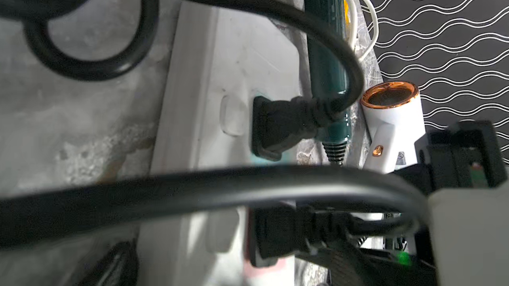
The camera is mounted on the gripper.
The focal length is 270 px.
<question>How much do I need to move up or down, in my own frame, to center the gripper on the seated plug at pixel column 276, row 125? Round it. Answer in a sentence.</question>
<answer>Moving 3 centimetres up aligns it.</answer>
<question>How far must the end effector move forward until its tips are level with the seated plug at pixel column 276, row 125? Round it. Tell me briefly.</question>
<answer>Roughly 4 centimetres.</answer>
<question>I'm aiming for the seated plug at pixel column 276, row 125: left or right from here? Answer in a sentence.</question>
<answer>Pretty sure it's right.</answer>
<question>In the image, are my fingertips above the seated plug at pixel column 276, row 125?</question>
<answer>No.</answer>
